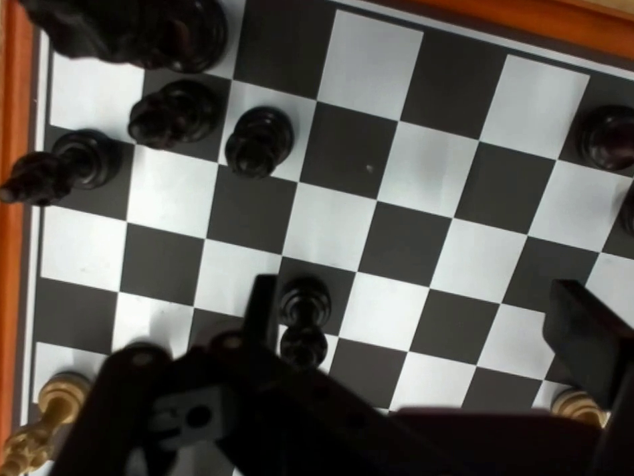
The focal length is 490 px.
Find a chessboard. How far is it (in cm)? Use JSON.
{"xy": [435, 203], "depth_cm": 24.1}
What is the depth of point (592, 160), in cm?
22.9
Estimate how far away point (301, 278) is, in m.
0.254
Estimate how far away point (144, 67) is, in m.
0.163
